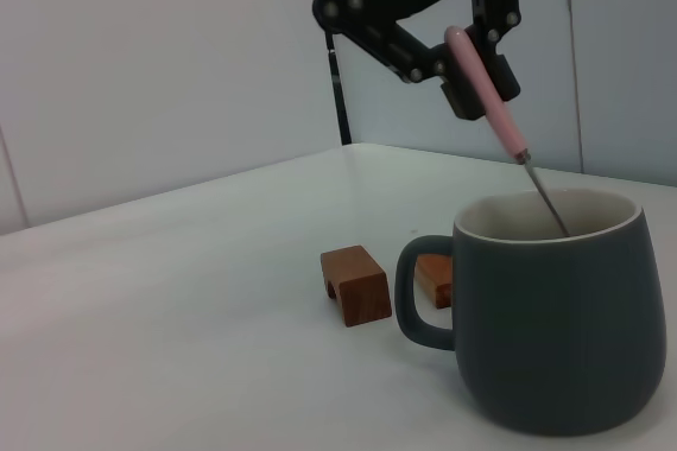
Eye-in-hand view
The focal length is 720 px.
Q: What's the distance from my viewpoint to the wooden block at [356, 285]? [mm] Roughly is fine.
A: 429 mm.
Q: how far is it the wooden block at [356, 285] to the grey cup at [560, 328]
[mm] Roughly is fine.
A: 167 mm.
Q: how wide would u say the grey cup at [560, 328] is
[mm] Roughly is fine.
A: 123 mm.
